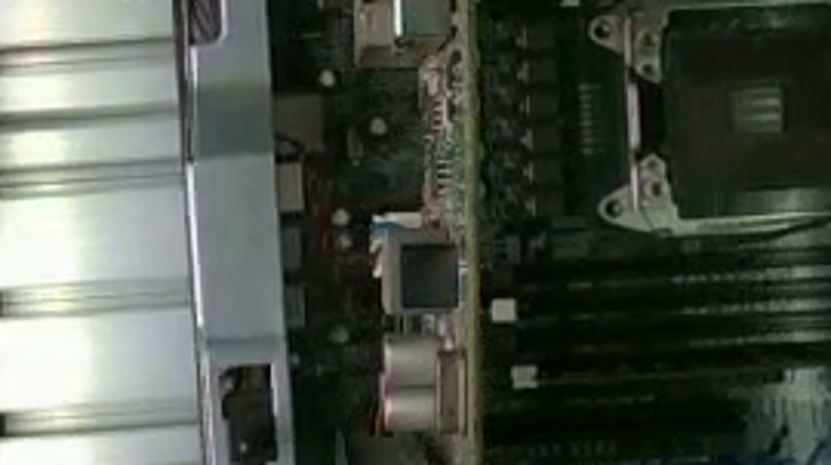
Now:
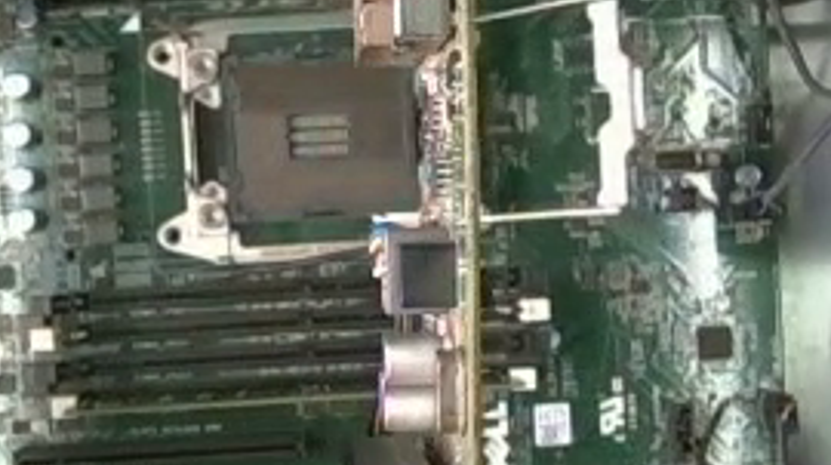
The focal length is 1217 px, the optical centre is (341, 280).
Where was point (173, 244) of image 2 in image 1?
[613, 217]
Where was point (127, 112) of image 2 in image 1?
[568, 86]
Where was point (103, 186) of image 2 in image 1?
[549, 159]
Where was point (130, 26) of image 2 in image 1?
[570, 0]
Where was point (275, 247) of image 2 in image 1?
[711, 220]
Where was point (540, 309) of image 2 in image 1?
out of view
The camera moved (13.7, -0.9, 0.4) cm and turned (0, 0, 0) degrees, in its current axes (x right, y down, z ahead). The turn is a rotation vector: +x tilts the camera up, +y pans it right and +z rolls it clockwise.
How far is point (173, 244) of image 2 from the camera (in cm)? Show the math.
In image 1: (613, 217)
Lens distortion: small
With the camera's turn undone = (613, 217) rotated by (0, 0, 0) degrees = (613, 217)
Disparity in x = 613 - 173 = 440 px
Pixels from centre = 613 - 341 = 272 px
Depth = (focal length * move right - pixels from centre * move ahead) / disparity = (1217 * 13.7 - 272 * 0.4) / 440 = (16672.9 - 108.8) / 440 = 16564.1 / 440 = 37.6 cm
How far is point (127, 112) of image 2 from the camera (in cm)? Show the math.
In image 1: (568, 86)
Lens distortion: small
With the camera's turn undone = (568, 86) rotated by (0, 0, 0) degrees = (568, 86)
Disparity in x = 568 - 127 = 441 px
Pixels from centre = 568 - 341 = 227 px
Depth = (focal length * move right - pixels from centre * move ahead) / disparity = (1217 * 13.7 - 227 * 0.4) / 441 = (16672.9 - 90.8) / 441 = 16582.1 / 441 = 37.6 cm
